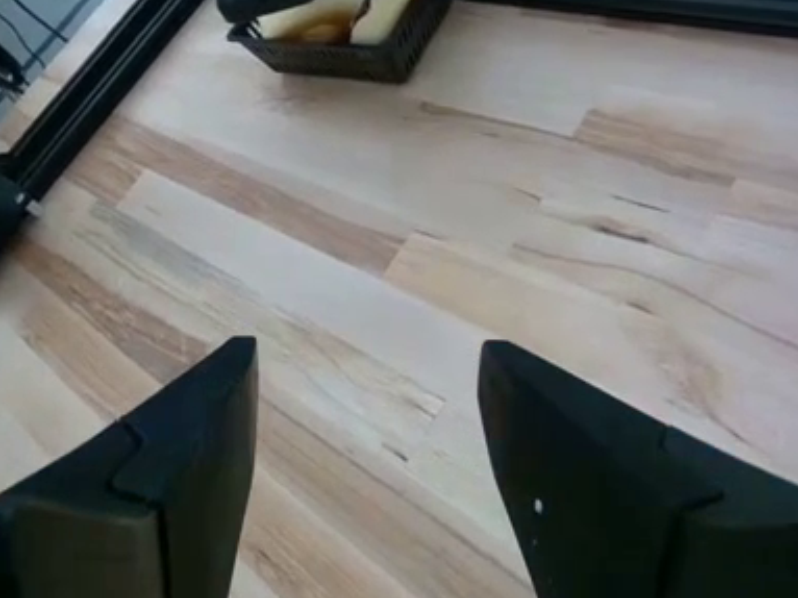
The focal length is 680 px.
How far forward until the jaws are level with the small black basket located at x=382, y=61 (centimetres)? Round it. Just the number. 41
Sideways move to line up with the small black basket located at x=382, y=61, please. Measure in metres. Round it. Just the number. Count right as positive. 0.04
